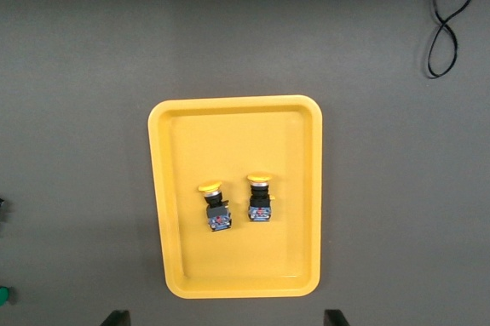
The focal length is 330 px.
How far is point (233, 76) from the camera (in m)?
0.51
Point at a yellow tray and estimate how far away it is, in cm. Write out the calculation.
Pixel: (181, 272)
Opposite edges: (234, 97), (240, 297)
Size in pixels = sqrt((240 - 234)**2 + (297 - 97)**2) = 200 px
Actual size ~ 33.5 cm
Distance from the camera = focal length * actual size / size in pixels = 330 * 33.5 / 200 = 55.3 cm
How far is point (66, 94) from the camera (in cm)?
52.8
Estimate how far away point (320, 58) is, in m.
0.50
